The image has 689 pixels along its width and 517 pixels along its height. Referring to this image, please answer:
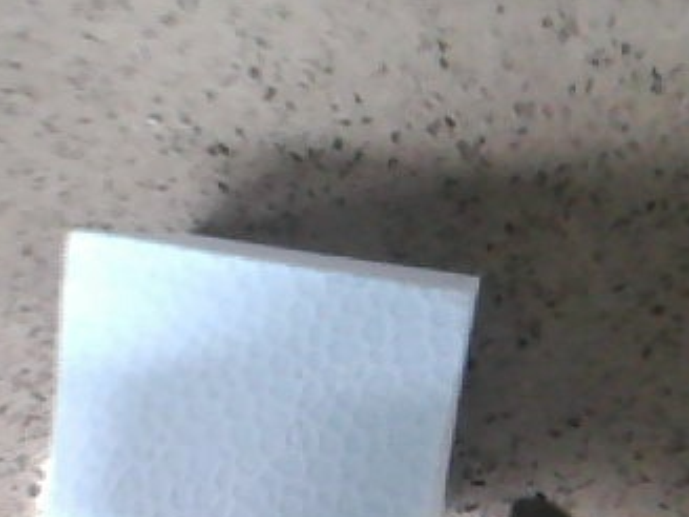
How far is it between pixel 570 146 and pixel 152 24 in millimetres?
85

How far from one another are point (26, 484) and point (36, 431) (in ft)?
0.039

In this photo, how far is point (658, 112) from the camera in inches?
7.78

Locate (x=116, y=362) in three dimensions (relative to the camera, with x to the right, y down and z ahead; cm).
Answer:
(-3.3, 1.5, 14.7)

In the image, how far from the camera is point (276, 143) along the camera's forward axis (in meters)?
0.206

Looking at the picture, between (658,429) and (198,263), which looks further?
(658,429)

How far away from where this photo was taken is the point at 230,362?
0.473 feet

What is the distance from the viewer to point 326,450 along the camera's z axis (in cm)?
14.3

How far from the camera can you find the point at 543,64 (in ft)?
0.656

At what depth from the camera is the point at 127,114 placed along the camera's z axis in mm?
211

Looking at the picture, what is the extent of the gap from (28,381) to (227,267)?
0.091m

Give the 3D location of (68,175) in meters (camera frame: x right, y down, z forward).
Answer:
(-0.058, -0.018, 0.213)

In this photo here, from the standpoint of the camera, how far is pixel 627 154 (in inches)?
7.81

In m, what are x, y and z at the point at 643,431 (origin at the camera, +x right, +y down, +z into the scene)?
(0.054, 0.032, 0.199)

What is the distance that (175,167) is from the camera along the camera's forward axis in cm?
20.9

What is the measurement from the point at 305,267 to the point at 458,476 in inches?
3.07

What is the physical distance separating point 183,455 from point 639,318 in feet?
0.310

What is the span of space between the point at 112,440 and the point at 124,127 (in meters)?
0.084

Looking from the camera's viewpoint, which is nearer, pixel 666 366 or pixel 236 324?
pixel 236 324

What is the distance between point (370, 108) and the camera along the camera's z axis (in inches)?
8.02

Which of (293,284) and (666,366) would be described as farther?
(666,366)
